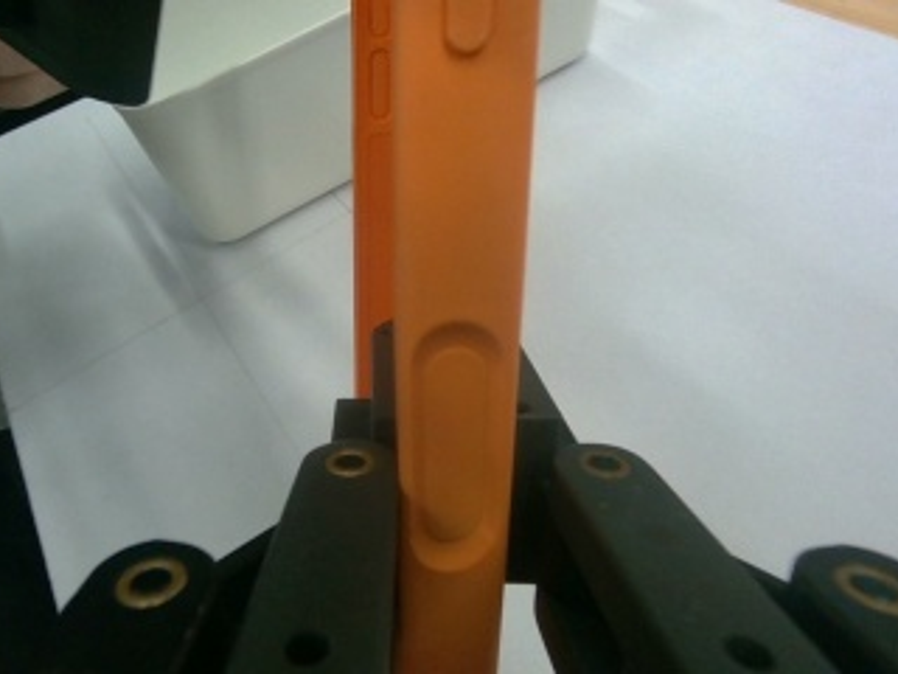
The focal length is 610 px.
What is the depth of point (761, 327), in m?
0.250
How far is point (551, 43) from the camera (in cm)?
34.9
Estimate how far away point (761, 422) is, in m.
0.228
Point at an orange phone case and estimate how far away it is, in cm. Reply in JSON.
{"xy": [467, 40], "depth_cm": 5.3}
